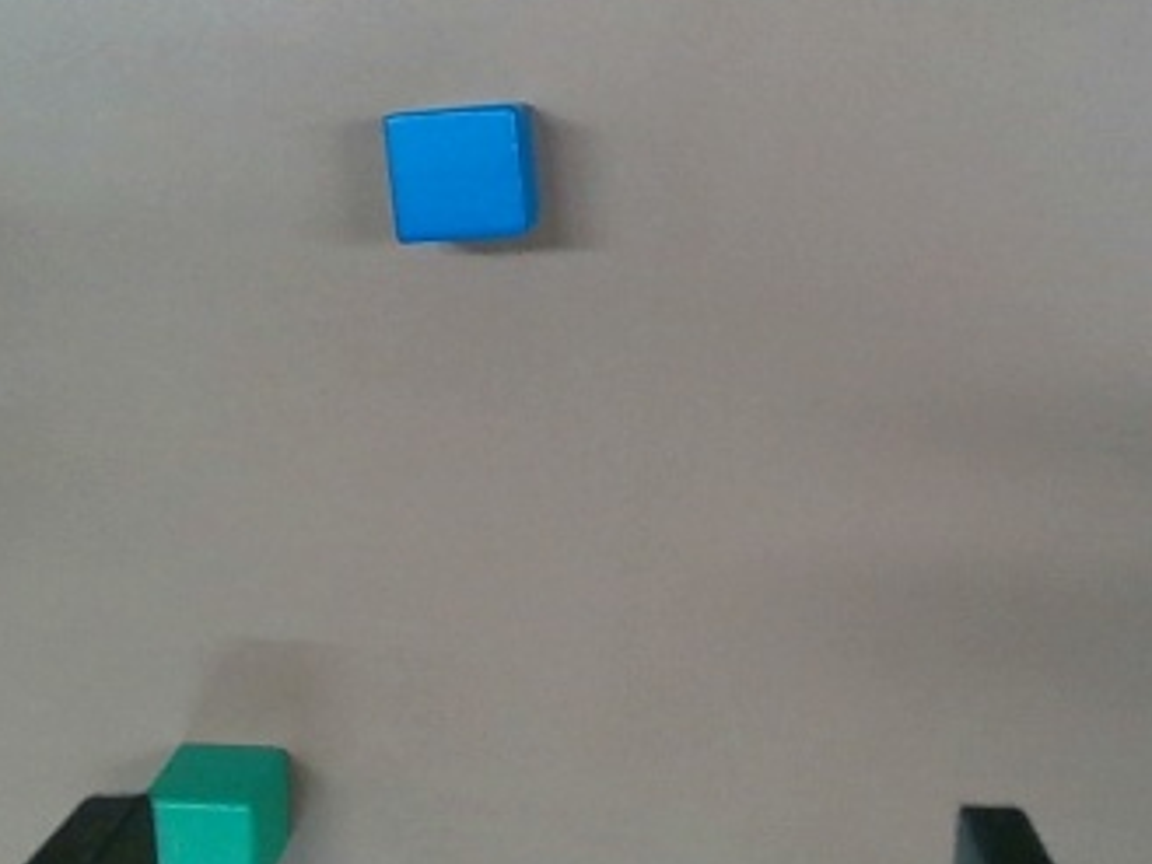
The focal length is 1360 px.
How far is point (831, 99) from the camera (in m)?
0.546
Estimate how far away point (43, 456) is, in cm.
58.5
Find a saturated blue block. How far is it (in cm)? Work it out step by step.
Position in the image: (460, 162)
Edge pixels: (389, 179), (535, 168)
Apparent span = √((535 - 389)² + (179 - 168)²) = 146 px
True span ≈ 5.5 cm
Depth = focal length × true span / apparent span = 1360 × 5.5 / 146 = 51.2 cm
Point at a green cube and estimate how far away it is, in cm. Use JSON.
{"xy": [218, 795], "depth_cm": 57.7}
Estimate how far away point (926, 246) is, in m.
0.557
